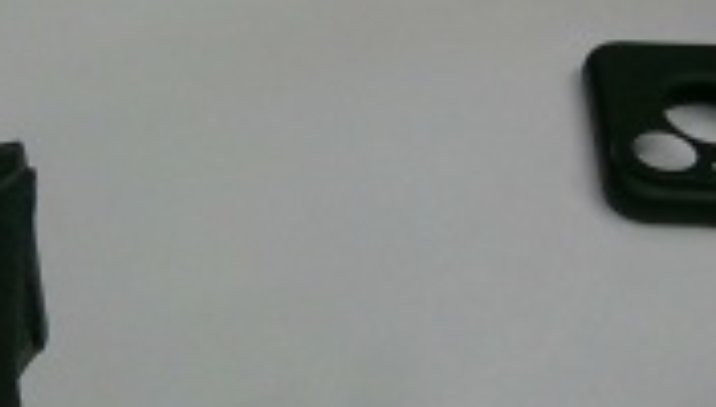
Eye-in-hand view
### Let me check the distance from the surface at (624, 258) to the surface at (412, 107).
8.4 cm.

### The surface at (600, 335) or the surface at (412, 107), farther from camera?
The surface at (412, 107).

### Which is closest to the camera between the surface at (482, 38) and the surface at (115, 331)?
The surface at (115, 331).

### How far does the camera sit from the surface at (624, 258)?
22.9 cm.

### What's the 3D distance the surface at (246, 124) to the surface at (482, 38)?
9.0 cm.

